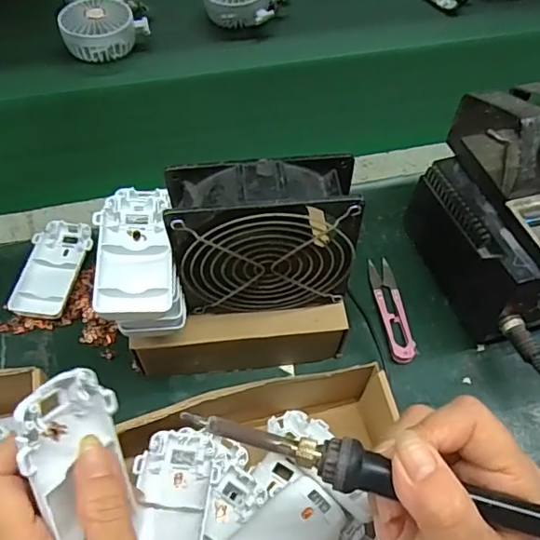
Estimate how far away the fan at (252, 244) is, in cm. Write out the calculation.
Edges: (164, 221), (362, 221)
Physical span ≈ 13.5 cm
Apparent span = 362 - 164 = 198 px
Focal length ≈ 520 px
Distance = focal length * physical span / apparent span = 520 * 13.5 / 198 = 35.5 cm
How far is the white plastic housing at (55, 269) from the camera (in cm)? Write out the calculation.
Edges: (70, 222), (32, 317)
Physical span ≈ 9.0 cm
Apparent span = sqrt((70 - 32)^2 + (317 - 222)^2) = 102 px
Distance = focal length * physical span / apparent span = 520 * 9.0 / 102 = 45.9 cm
